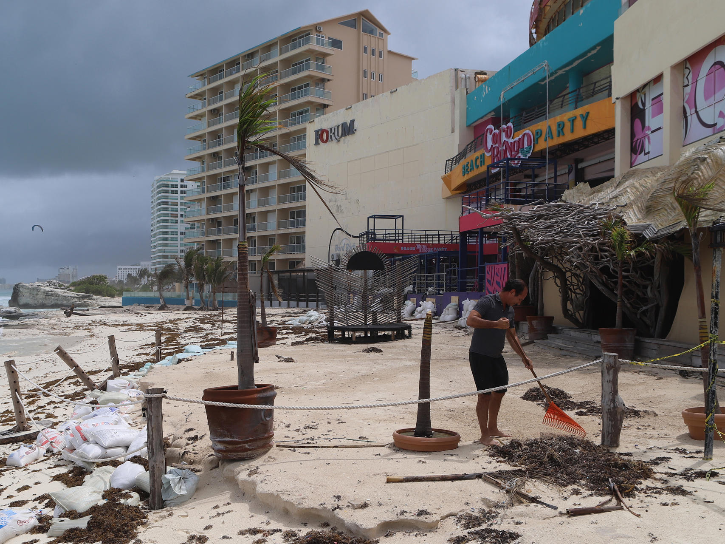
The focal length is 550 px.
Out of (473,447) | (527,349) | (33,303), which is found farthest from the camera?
(33,303)

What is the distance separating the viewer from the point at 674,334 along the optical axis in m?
10.4

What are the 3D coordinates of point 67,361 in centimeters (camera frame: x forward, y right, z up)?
(955, -503, -152)

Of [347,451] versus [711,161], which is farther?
[711,161]

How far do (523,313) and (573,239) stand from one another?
5.43 meters

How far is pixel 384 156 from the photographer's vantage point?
39.3 meters

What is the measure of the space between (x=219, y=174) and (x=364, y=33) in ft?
68.6

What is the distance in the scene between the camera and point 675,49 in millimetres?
11021

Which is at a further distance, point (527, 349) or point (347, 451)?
point (527, 349)

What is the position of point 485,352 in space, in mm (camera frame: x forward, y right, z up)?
(5182, 1160, -756)

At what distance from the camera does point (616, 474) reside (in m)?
4.20

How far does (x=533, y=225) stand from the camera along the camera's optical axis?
36.7 ft

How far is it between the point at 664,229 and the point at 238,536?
328 inches

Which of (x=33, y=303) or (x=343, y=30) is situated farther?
(x=33, y=303)

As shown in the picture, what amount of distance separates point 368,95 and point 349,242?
1879 centimetres

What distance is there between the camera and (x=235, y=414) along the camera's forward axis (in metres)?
5.07

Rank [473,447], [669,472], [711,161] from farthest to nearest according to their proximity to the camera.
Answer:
[711,161], [473,447], [669,472]

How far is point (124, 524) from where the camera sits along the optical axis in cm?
437

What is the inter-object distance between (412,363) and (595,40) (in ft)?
51.0

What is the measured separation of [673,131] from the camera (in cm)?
1113

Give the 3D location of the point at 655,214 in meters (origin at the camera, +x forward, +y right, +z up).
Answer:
(9.72, 5.22, 1.02)

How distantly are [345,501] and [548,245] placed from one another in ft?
27.7

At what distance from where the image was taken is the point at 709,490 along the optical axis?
12.8 feet
